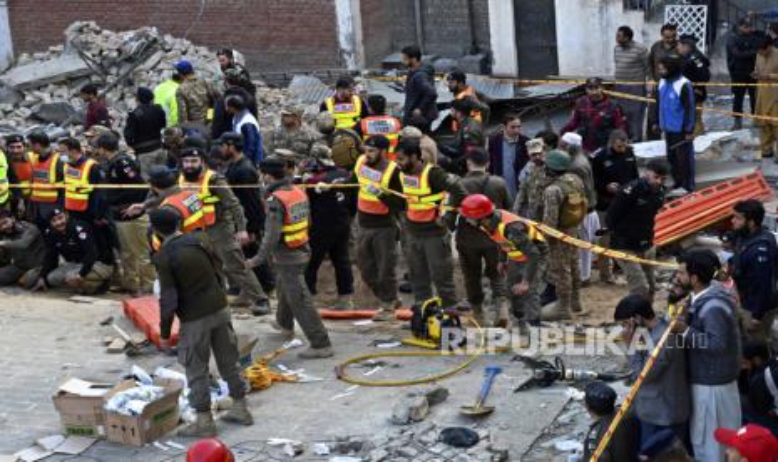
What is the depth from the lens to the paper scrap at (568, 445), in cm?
1046.1
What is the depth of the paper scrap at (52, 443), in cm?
1123.4
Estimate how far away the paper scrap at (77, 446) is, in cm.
1118.0
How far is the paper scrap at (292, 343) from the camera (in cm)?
1330.1
